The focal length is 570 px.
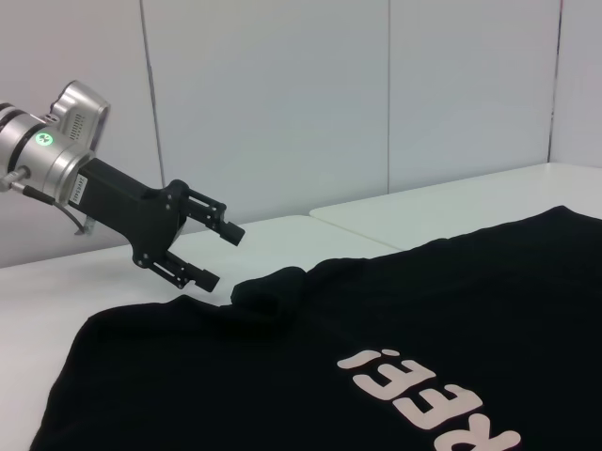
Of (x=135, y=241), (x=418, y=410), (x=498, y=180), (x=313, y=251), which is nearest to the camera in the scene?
(x=418, y=410)

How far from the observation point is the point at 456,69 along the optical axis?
3.331 feet

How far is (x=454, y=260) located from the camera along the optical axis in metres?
0.649

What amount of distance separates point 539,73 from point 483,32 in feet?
0.574

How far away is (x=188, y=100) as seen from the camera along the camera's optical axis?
79.2 centimetres

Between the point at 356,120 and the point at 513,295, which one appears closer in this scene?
the point at 513,295

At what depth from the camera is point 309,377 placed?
1.357ft

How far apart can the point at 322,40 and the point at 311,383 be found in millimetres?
611

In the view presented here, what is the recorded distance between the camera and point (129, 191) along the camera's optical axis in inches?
20.39

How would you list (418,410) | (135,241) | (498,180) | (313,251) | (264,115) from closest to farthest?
(418,410) → (135,241) → (313,251) → (264,115) → (498,180)

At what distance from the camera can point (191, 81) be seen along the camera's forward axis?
0.787m

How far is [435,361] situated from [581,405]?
0.102 meters

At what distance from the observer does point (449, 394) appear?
38.5 centimetres

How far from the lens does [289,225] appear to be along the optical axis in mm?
845

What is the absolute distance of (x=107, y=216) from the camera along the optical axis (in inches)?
20.54

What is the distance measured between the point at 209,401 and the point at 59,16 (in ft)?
1.742

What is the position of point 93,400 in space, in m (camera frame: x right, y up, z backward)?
(-0.146, -0.120, -0.395)

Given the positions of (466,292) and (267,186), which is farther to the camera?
(267,186)

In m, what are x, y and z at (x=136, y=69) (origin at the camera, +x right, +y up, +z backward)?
(-0.222, 0.206, -0.748)

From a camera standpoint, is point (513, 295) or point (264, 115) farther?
point (264, 115)

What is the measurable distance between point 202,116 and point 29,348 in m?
0.414

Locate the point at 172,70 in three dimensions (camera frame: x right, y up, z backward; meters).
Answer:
(-0.181, 0.210, -0.771)

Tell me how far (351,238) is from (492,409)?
417 mm
